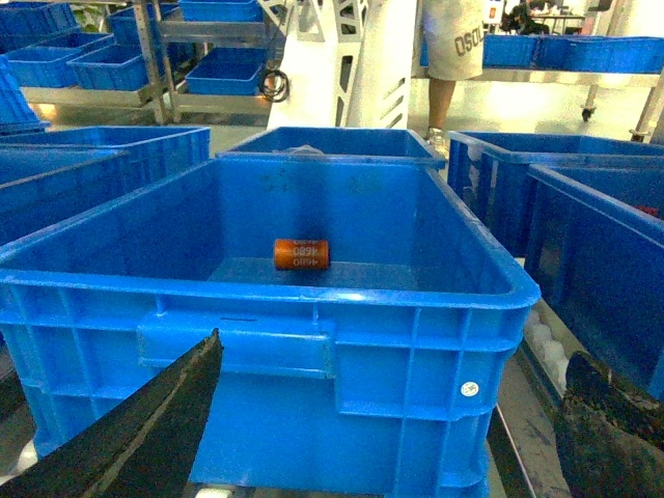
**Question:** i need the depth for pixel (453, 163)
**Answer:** 37.0 in

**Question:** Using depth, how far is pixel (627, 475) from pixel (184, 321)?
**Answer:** 7.7 in

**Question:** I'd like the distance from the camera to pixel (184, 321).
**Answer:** 8.6 in

